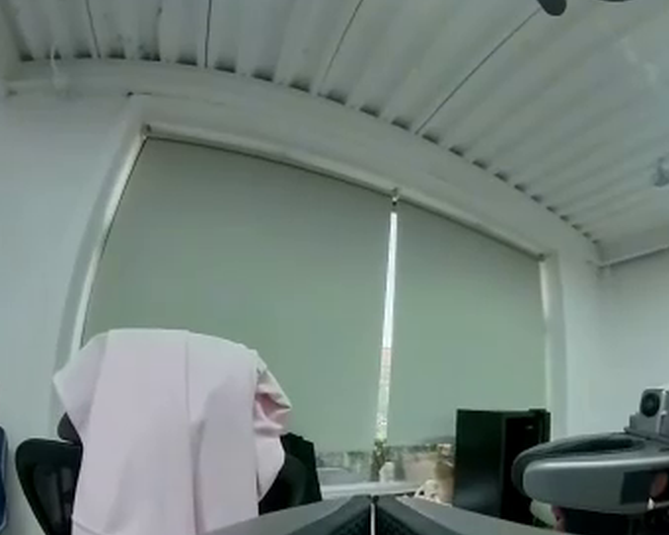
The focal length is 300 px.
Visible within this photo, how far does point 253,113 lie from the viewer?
1858 millimetres

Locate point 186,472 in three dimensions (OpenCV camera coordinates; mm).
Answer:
(-210, 261, 321)

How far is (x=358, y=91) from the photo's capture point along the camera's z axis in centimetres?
192.0

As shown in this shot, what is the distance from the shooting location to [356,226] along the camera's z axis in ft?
6.861

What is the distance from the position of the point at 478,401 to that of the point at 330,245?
5.232ft

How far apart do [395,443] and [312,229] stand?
1.495 meters

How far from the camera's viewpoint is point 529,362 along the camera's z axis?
2240mm

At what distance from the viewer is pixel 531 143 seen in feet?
6.462

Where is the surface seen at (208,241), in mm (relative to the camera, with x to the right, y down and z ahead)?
(-732, -167, 1740)

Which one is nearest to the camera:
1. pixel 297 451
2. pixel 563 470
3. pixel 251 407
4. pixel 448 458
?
pixel 563 470

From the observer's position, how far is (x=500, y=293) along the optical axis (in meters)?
2.353

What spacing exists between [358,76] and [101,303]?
6.413 ft

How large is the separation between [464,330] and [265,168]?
182.5 centimetres

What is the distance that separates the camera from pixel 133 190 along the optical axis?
1.702 m

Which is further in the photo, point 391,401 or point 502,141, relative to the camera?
point 502,141

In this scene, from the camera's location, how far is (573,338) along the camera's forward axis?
2.248 m

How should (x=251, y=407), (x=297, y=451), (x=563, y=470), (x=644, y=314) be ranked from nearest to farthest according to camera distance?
(x=563, y=470), (x=251, y=407), (x=297, y=451), (x=644, y=314)

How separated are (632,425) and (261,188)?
2046 mm

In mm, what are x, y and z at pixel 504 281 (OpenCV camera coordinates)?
(1493, 66, 2416)

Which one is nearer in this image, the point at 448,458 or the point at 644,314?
the point at 448,458

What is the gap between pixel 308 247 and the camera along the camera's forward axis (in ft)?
6.309

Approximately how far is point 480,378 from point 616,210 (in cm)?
220.4

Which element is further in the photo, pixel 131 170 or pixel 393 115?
pixel 393 115
